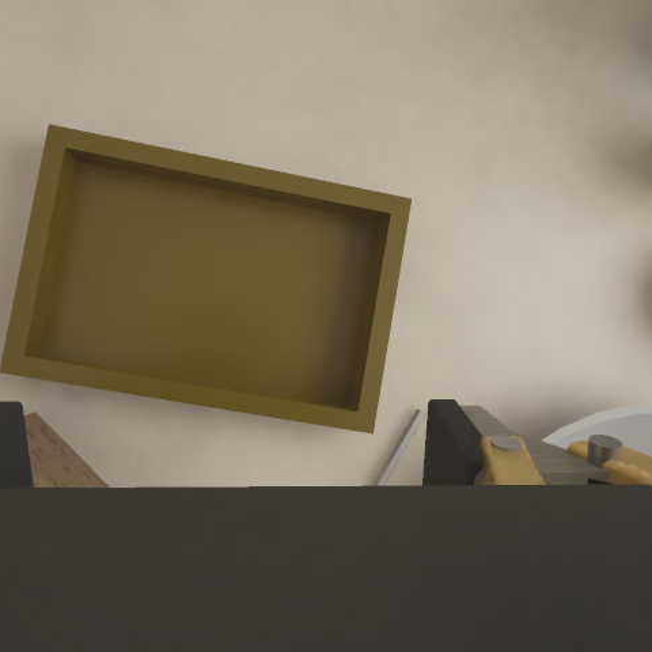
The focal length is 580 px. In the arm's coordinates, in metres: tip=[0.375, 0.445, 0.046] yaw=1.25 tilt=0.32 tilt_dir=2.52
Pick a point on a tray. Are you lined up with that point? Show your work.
Tray: pixel (205, 281)
Going straight down, the gripper lands at: (224, 408)
Error right in the image ≈ -0.006 m
Error up in the image ≈ 0.043 m
Image right, in the arm's axes = (cos(yaw), sin(yaw)) = (cos(1.25), sin(1.25)) = (0.315, 0.949)
Image up, in the arm's axes = (-sin(yaw), cos(yaw)) = (-0.949, 0.315)
Move = error right × image right + error up × image up = -0.006 × (0.315, 0.949) + 0.043 × (-0.949, 0.315) = (-0.043, 0.008) m
Goal = tip + move = (0.375, 0.445) + (-0.043, 0.008) = (0.332, 0.453) m
Distance to move = √((-0.043)² + 0.008²) = 0.044 m
Lined up (within 0.02 m)? 0.044 ≥ 0.02, so no
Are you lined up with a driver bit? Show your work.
Driver bit: pixel (400, 448)
Going straight down, the gripper lands at: (224, 408)
Error right in the image ≈ 0.059 m
Error up in the image ≈ -0.014 m
Image right, in the arm's axes = (cos(yaw), sin(yaw)) = (cos(1.25), sin(1.25)) = (0.315, 0.949)
Image up, in the arm's axes = (-sin(yaw), cos(yaw)) = (-0.949, 0.315)
Move = error right × image right + error up × image up = 0.059 × (0.315, 0.949) + (-0.014) × (-0.949, 0.315) = (0.032, 0.052) m
Goal = tip + move = (0.375, 0.445) + (0.032, 0.052) = (0.407, 0.497) m
Distance to move = √(0.032² + 0.052²) = 0.061 m
Lined up (within 0.02 m)? 0.061 ≥ 0.02, so no
